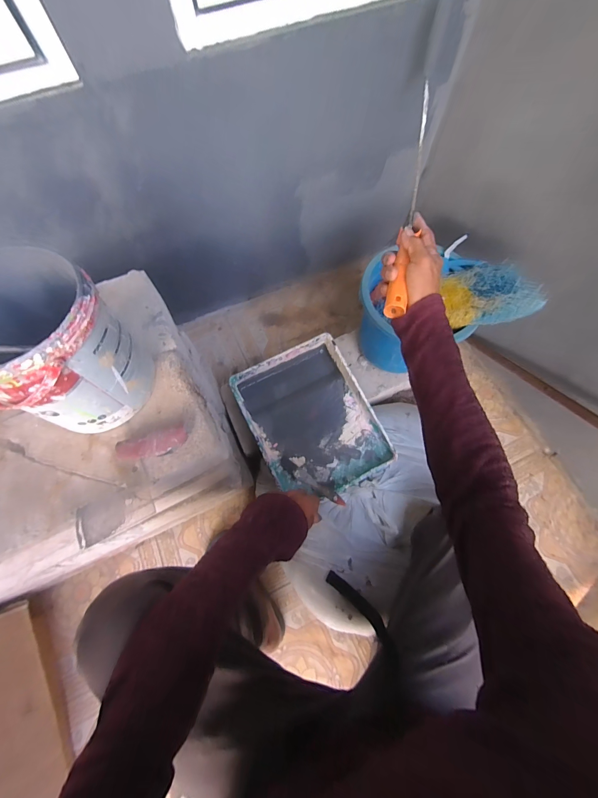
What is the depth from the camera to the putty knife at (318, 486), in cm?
69.8
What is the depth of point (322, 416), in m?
0.71
